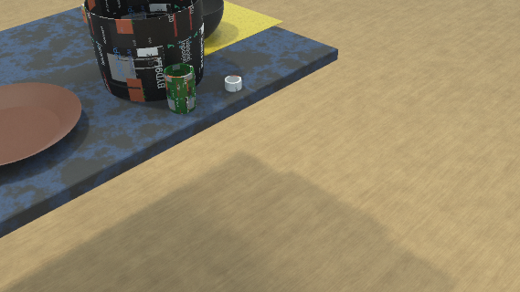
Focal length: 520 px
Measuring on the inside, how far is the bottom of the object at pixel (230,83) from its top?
1.4 centimetres.
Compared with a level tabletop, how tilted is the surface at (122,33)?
90°.
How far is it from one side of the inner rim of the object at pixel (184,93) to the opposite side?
4.8 centimetres.
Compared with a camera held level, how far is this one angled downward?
36°.
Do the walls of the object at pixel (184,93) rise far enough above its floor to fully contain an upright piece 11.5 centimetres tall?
No.
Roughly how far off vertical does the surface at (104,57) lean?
3°.
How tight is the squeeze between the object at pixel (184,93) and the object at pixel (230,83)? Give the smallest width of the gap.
7.6 centimetres.
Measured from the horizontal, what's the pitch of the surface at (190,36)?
89°.
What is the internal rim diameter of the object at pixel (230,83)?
2.7 centimetres.
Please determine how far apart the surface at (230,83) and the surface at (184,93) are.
11.8 centimetres.
